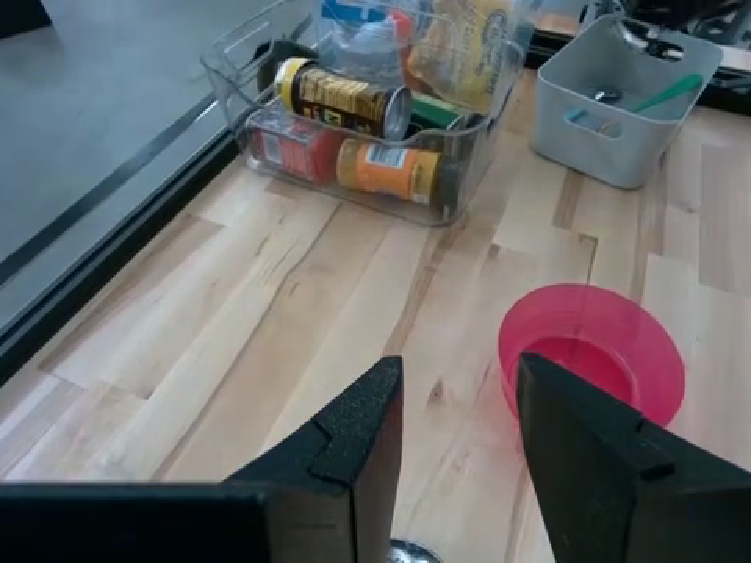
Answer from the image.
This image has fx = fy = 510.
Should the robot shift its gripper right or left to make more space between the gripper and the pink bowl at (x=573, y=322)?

left

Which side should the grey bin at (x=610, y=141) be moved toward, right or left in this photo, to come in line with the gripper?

left

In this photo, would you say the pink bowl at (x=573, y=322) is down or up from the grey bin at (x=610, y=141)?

down

